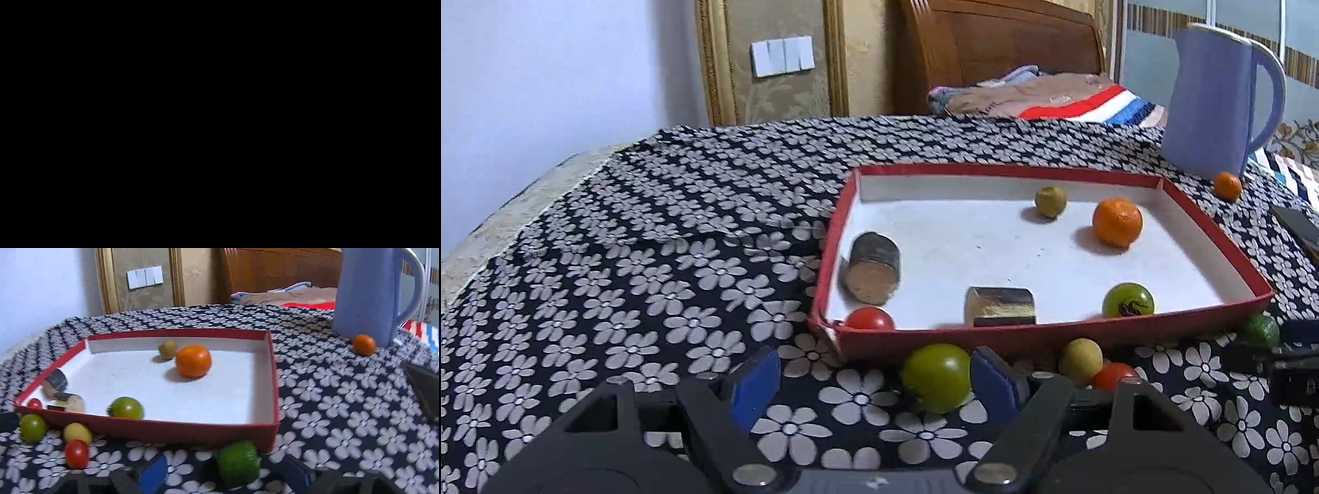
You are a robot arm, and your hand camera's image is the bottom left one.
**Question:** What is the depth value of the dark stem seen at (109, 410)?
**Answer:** Approximately 193 millimetres

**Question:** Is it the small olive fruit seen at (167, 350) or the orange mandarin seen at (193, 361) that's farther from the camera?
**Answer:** The small olive fruit

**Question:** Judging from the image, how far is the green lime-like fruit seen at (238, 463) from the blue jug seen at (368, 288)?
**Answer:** Approximately 434 millimetres

